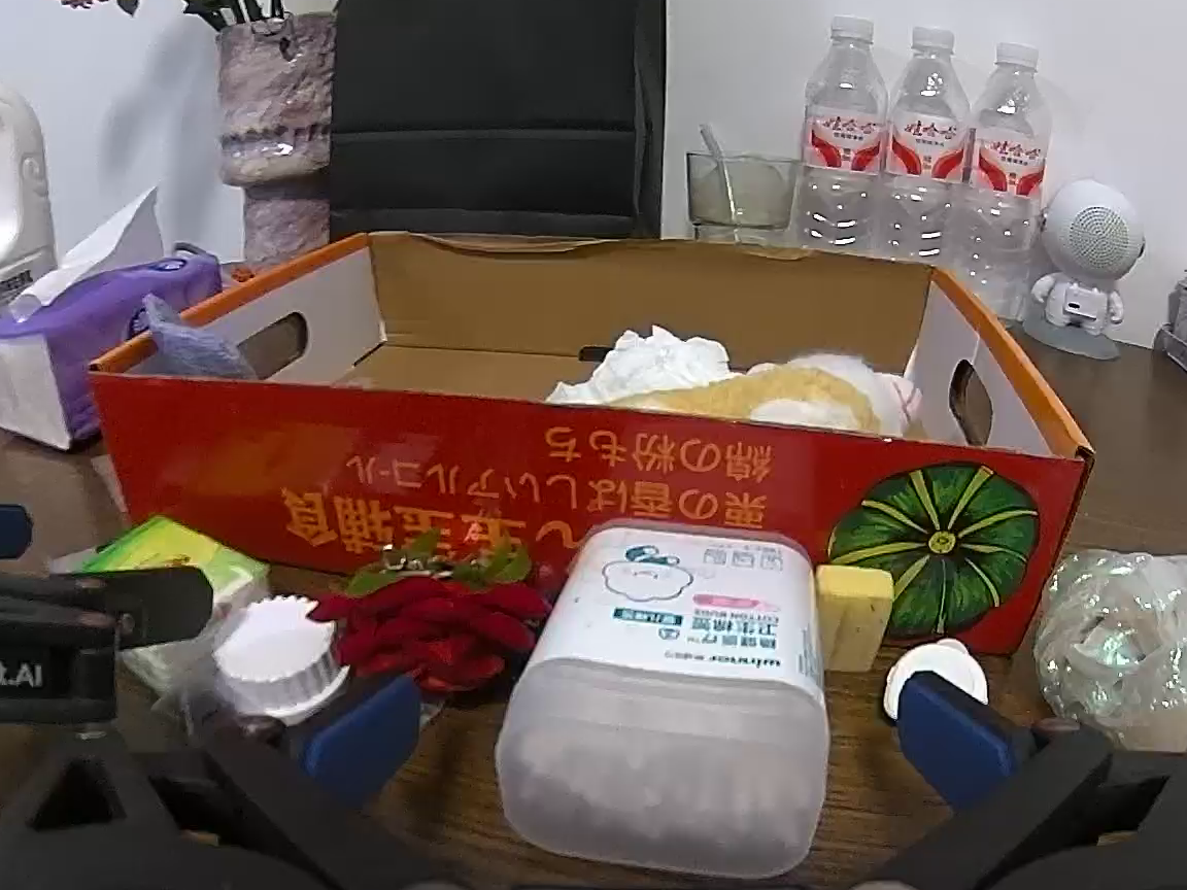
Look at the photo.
Question: Reading the picture like a line of English text, which of the ribbed white cap at pixel 281,661 or the yellow sponge would you reach first?
Answer: the ribbed white cap

Question: I want a half-size crop that includes the yellow sponge. Which half do I discard, right or left?
Answer: left

